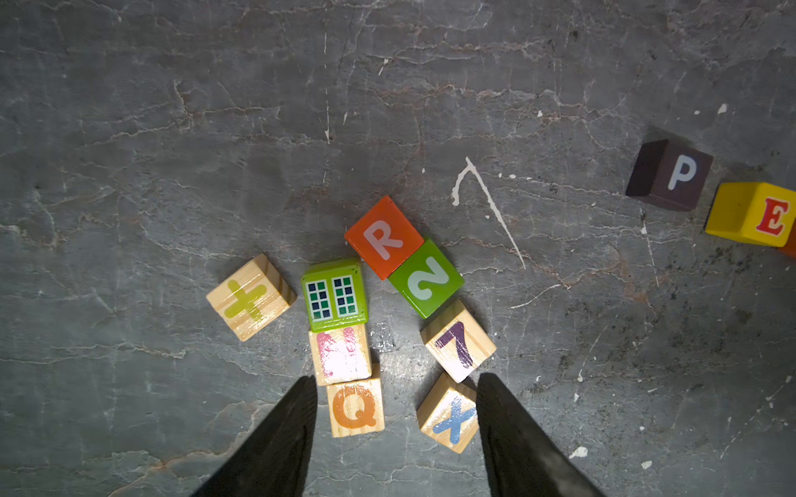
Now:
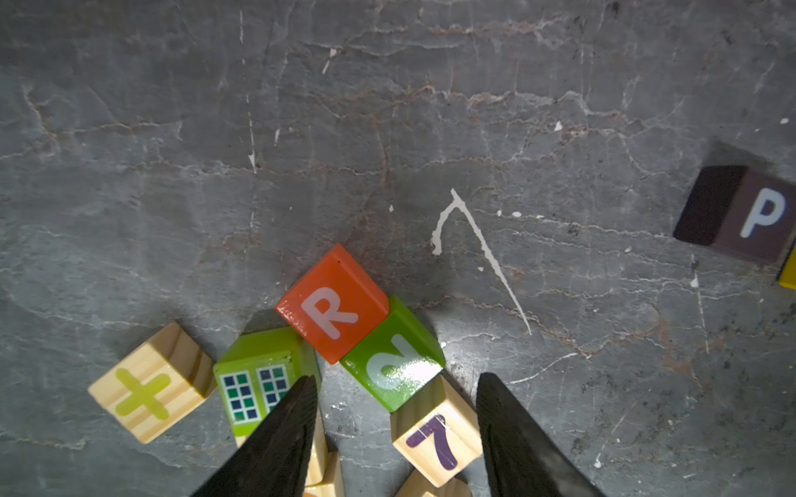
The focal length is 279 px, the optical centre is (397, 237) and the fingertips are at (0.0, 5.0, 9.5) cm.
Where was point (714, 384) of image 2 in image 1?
[665, 312]
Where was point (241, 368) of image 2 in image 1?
[321, 277]
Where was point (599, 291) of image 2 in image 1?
[574, 236]
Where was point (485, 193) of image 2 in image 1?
[490, 160]
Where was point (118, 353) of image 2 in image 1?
[218, 278]
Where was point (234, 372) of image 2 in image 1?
[316, 280]
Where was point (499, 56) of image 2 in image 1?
[498, 65]
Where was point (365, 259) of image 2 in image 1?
[404, 208]
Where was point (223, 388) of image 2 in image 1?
[307, 294]
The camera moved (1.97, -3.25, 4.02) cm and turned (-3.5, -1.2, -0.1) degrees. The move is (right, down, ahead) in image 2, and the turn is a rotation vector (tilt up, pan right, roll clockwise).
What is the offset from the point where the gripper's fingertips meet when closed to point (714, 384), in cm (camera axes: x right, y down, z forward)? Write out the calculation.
Same point in image 1: (665, 312)
Lens distortion: small
Corrected for the turn = (665, 312) rotated by (3.5, 1.2, 0.1) degrees = (672, 296)
Disparity in y = 296 − 384 = -88 px
Pixels from centre = 296 − 237 = 59 px
Depth = (focal length × move down − pixels from centre × move ahead) ÷ disparity = (279 × (-3.25) − 59 × 4.02) ÷ (-88) = (-906.75 − 237.18) ÷ (-88) = -1143.93 ÷ (-88) = 13.0 cm
Right of the camera ≈ 14.8 cm
Down from the camera ≈ 6.5 cm
Offset = (right, down, depth) − fingertips = (14.8, 6.5, 13.0) − (0.0, 5.0, 9.5) = (14.8, 1.5, 3.5) cm
Between the fingers? no
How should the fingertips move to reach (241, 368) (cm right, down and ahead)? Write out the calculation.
Same point in image 1: (321, 277)
Lens distortion: small
Corrected for the turn = (321, 277) rotated by (3.5, 1.2, 0.1) degrees = (328, 259)
Disparity in y = 259 − 368 = -109 px
Pixels from centre = 259 − 237 = 22 px
Depth = (focal length × move down − pixels from centre × move ahead) ÷ disparity = (279 × (-3.25) − 22 × 4.02) ÷ (-109) = (-906.75 − 88.44) ÷ (-109) = -995.19 ÷ (-109) = 9.1 cm
Right of the camera ≈ -5.1 cm
Down from the camera ≈ 4.1 cm
Offset = (right, down, depth) − fingertips = (-5.1, 4.1, 9.1) − (0.0, 5.0, 9.5) = (-5.1, -0.9, -0.4) cm
Between the fingers? no
